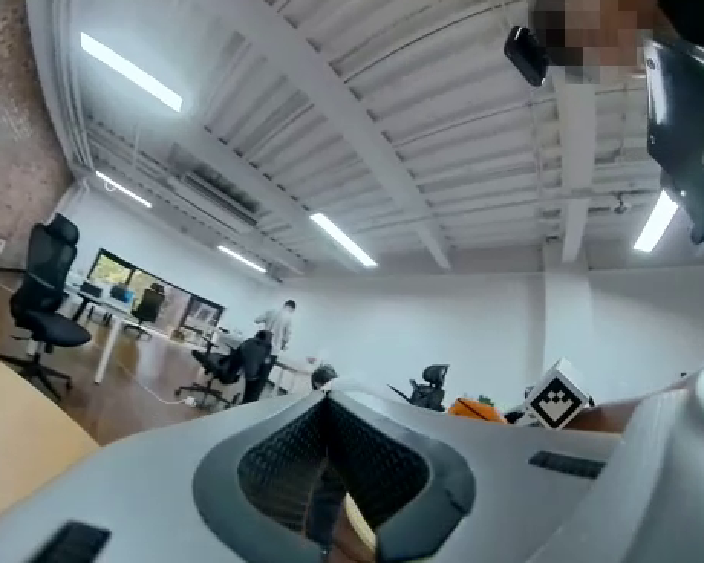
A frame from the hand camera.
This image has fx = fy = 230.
In this photo, of pixel (331, 147) and pixel (140, 276), the more distant one is pixel (140, 276).
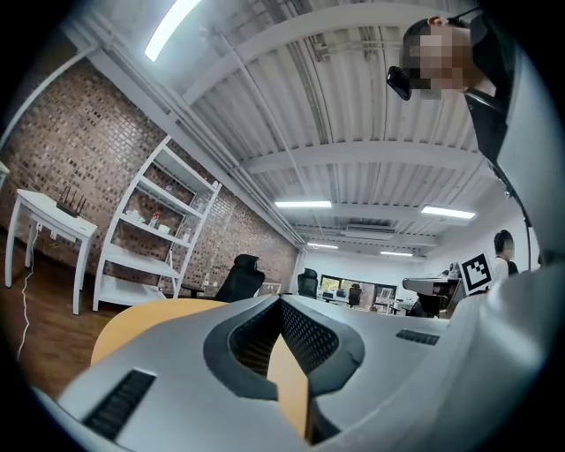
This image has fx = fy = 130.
In this photo, of pixel (343, 176) and pixel (365, 284), the more distant one is pixel (365, 284).
